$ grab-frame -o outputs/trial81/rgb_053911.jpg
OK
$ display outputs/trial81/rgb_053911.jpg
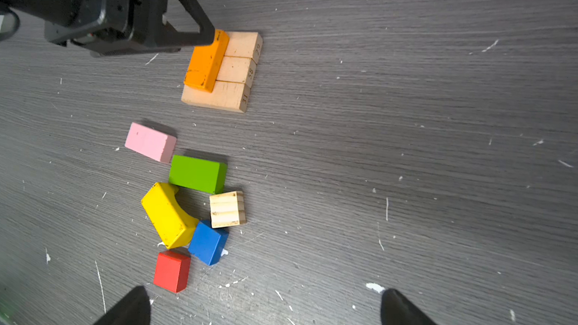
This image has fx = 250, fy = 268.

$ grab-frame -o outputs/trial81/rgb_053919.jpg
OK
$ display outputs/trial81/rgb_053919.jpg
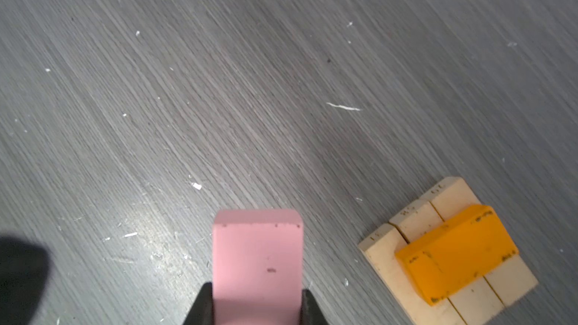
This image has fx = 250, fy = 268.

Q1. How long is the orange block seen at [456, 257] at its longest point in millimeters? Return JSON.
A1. {"estimate_mm": 60}

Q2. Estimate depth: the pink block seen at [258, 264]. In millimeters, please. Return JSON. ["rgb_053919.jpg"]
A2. {"estimate_mm": 78}

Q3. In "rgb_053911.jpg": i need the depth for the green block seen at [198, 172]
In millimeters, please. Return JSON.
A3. {"estimate_mm": 250}

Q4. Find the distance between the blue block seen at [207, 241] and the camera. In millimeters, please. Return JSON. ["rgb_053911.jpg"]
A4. {"estimate_mm": 234}

